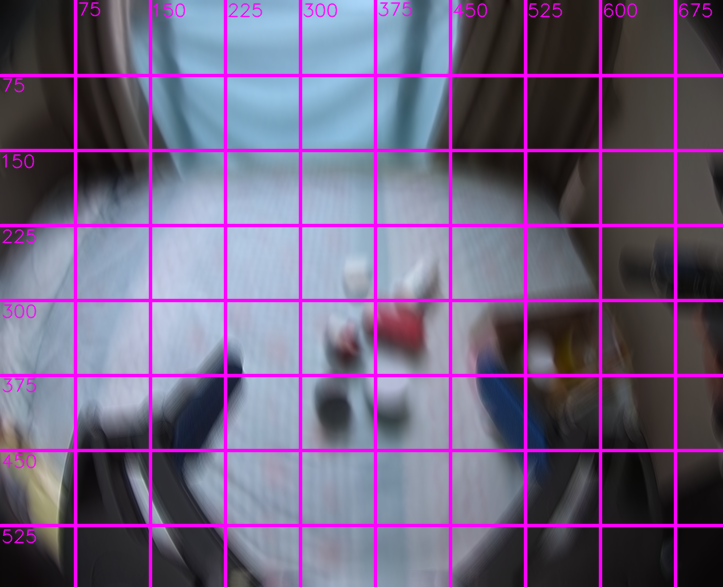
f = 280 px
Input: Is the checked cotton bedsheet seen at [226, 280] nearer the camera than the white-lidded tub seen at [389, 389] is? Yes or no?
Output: no
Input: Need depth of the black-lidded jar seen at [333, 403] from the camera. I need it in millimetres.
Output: 365 millimetres
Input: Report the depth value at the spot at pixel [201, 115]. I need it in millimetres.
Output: 844 millimetres
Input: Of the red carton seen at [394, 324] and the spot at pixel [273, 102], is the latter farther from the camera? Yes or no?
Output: yes
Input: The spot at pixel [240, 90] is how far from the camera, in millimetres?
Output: 791 millimetres
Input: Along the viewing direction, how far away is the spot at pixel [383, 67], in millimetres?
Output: 764 millimetres
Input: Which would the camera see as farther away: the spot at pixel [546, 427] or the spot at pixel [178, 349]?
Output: the spot at pixel [178, 349]
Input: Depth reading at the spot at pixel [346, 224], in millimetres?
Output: 636 millimetres
